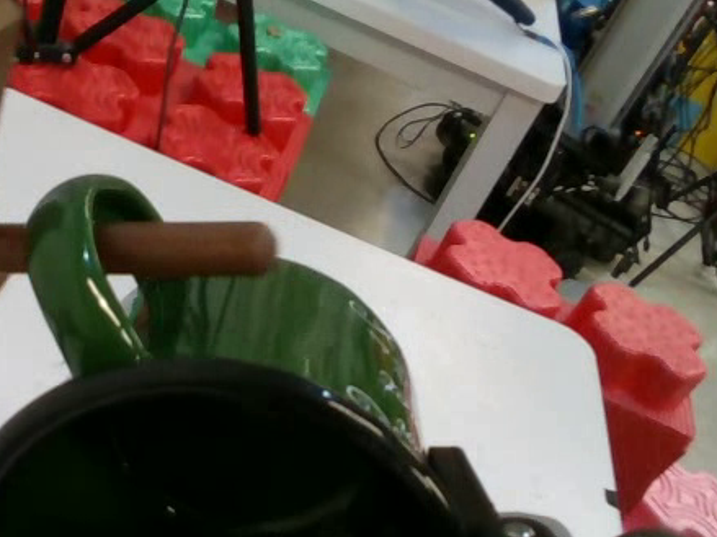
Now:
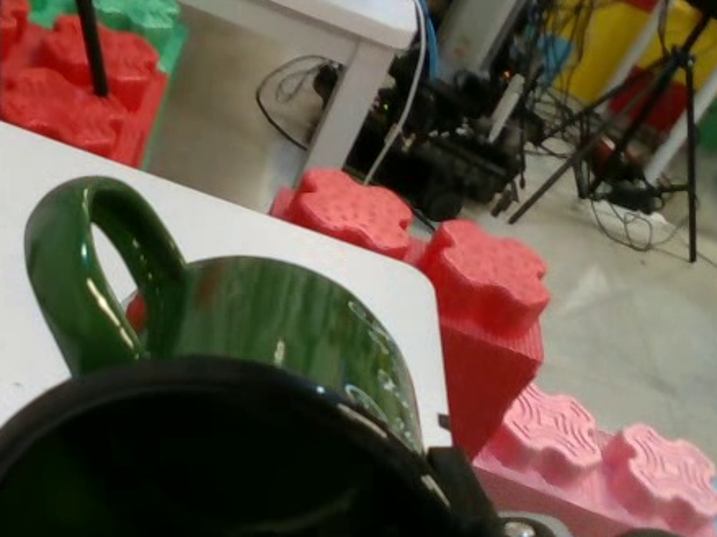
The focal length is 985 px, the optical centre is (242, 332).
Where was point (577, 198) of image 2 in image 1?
[701, 264]
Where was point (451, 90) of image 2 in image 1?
[579, 146]
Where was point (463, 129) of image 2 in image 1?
[588, 186]
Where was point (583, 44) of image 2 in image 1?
[712, 108]
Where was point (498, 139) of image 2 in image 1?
[625, 199]
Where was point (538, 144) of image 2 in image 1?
[662, 206]
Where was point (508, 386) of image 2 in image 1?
[657, 461]
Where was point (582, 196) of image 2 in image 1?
[706, 263]
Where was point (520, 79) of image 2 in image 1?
[653, 139]
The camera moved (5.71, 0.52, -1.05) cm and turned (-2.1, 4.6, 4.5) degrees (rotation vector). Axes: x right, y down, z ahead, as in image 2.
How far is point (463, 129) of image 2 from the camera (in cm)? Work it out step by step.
In image 1: (588, 186)
Lens distortion: small
Corrected for the turn = (588, 186) rotated by (2.1, -4.6, -4.5) degrees = (490, 130)
Disparity in x = 490 − 463 = 27 px
Pixels from centre = 490 − 242 = 248 px
Depth = (focal length × move right − pixels from centre × move ahead) ÷ disparity = (985 × 5.71 − 248 × (-1.05)) ÷ 27 = (5624.35 − (-260.4)) ÷ 27 = 5884.75 ÷ 27 = 218.0 cm
